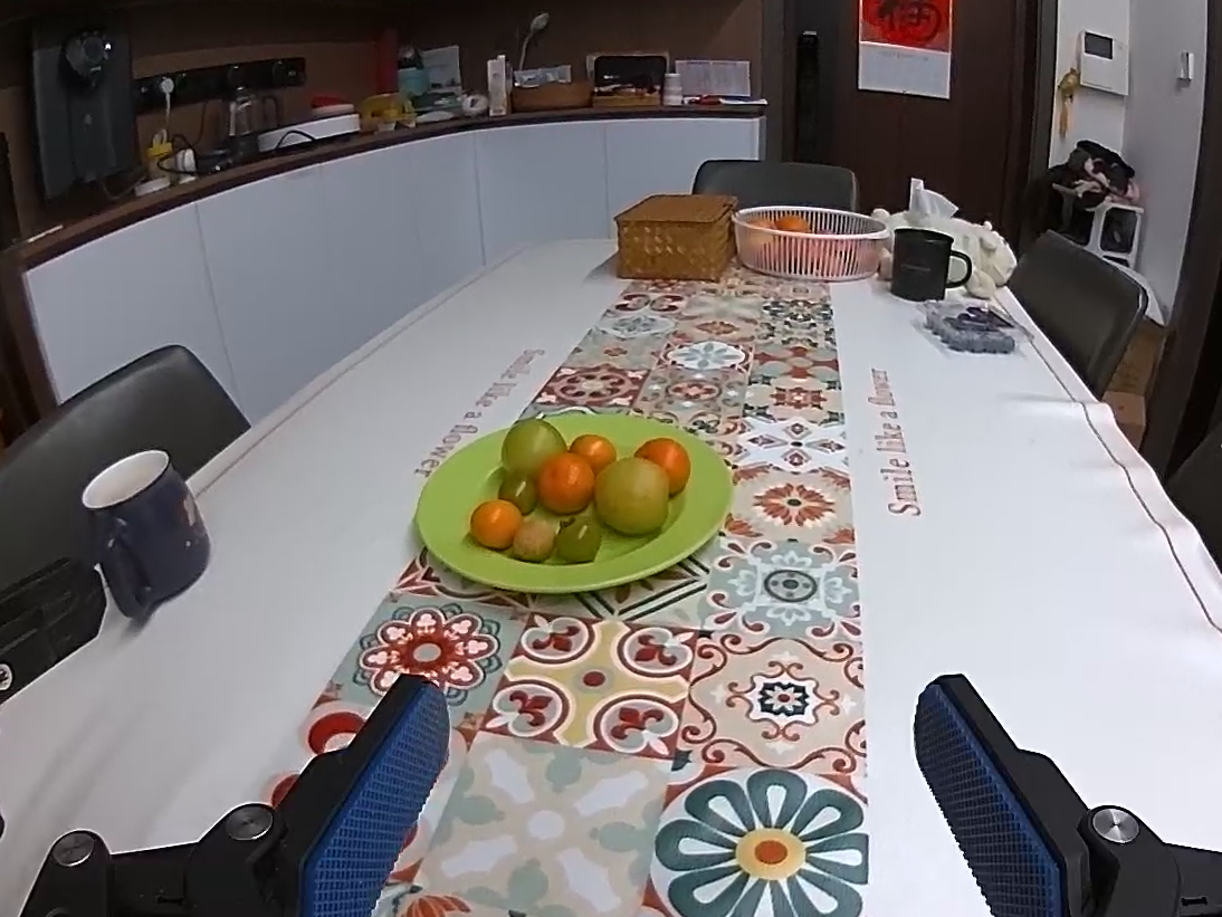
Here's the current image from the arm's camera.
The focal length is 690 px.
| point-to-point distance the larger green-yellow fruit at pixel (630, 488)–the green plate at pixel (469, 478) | 14 cm |
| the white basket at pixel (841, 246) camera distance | 98 cm |
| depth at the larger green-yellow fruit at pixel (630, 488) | 44 cm |
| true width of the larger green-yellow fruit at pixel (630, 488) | 5 cm |
